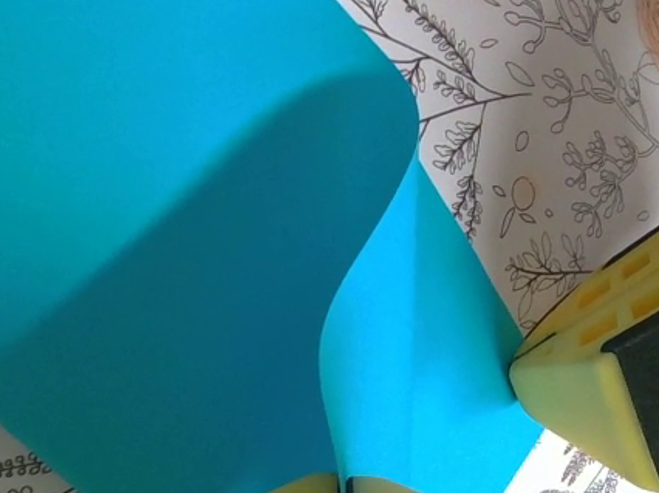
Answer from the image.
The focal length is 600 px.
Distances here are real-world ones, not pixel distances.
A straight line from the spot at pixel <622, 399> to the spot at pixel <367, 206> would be 2.6 in long.
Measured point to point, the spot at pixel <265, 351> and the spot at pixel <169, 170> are 1.5 in apart.
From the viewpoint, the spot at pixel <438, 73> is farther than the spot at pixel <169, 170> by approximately 1.5 in.
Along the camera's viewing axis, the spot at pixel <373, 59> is 5.3 in out.
